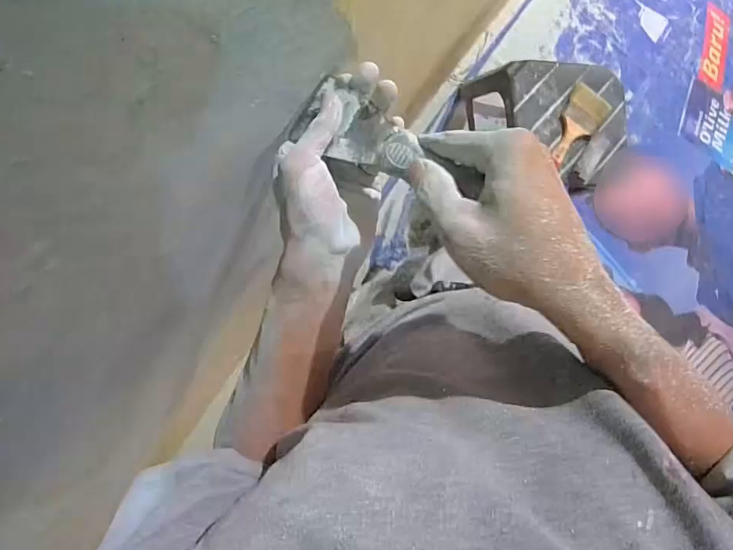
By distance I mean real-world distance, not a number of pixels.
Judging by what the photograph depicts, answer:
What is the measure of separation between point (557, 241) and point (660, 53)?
4.985 feet

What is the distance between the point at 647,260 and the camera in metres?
1.339

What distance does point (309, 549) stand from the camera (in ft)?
0.584

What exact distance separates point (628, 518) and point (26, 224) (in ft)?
0.899

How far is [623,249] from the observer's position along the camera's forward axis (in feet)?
4.402

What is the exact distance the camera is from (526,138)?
0.222m

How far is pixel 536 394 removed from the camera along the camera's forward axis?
0.884ft

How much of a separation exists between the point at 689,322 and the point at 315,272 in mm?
1575

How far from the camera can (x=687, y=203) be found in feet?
4.187

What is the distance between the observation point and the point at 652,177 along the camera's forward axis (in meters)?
1.279

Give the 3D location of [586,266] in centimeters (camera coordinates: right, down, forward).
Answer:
(10.7, -0.3, 21.5)

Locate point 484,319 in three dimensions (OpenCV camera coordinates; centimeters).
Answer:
(8.8, 3.4, 34.7)

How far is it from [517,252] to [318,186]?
147 millimetres

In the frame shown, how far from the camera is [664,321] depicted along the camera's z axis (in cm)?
136.2

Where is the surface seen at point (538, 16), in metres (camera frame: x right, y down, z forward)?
(0.528, -0.784, 1.236)

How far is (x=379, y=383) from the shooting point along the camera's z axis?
0.333 metres

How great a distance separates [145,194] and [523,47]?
135.4 centimetres

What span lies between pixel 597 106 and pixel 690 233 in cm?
77.9
